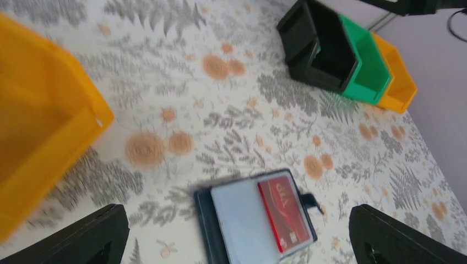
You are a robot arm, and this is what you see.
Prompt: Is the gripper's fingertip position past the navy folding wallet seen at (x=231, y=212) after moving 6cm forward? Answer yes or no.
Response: no

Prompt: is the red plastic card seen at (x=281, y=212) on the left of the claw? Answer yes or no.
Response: no

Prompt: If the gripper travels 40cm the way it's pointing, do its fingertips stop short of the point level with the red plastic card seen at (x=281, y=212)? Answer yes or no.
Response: no

